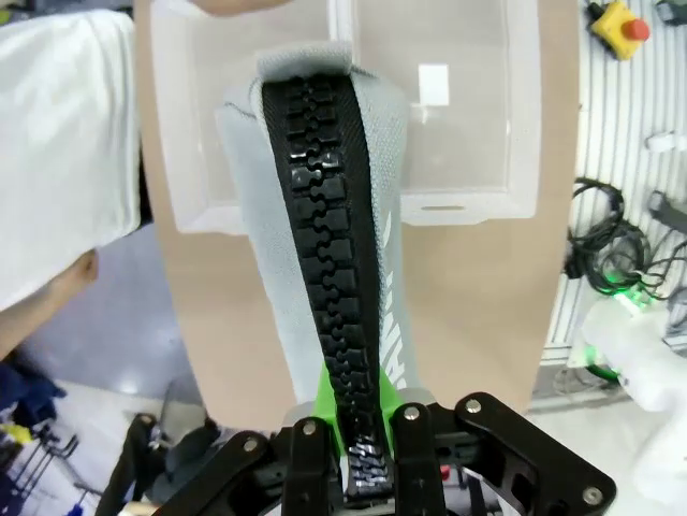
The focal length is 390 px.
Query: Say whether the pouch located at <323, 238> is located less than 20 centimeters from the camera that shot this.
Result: Yes
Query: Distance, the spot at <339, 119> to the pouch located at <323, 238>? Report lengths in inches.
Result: That's roughly 1.2 inches.
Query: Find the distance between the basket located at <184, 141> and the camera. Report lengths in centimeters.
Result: 46.1 centimeters.
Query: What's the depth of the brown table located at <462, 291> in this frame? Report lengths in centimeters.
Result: Close to 53.4 centimeters.
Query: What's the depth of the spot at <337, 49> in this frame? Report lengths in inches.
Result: Depth: 4.0 inches.
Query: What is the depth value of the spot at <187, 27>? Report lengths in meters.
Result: About 0.401 meters.
